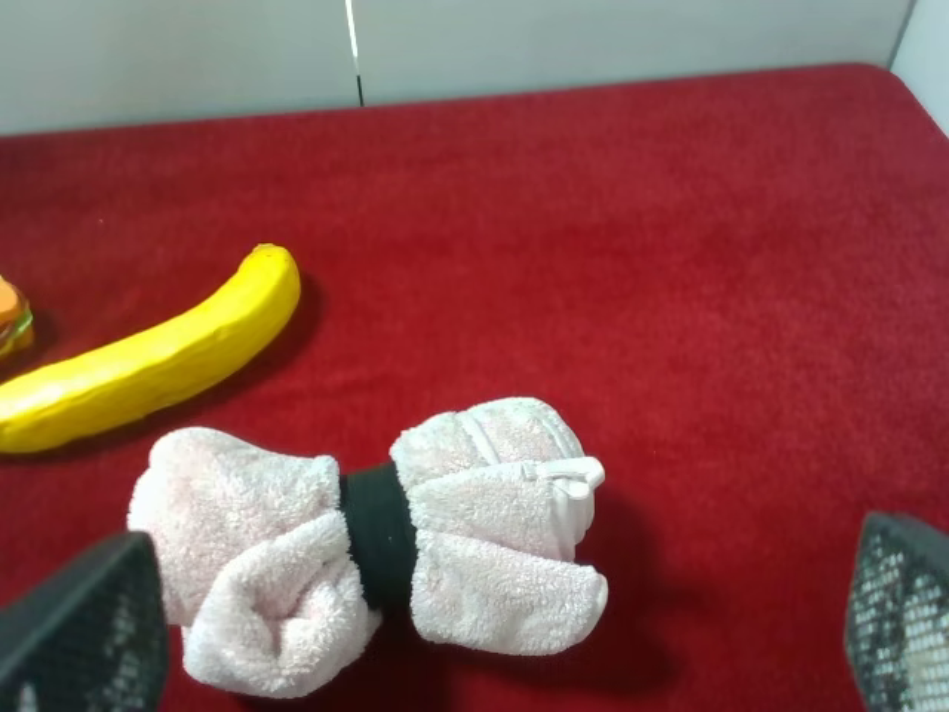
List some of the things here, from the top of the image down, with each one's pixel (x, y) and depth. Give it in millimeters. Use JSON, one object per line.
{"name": "toy hamburger", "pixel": [15, 315], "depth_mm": 481}
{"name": "yellow banana", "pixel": [101, 389], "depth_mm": 435}
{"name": "white rolled towel", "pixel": [276, 568], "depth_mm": 328}

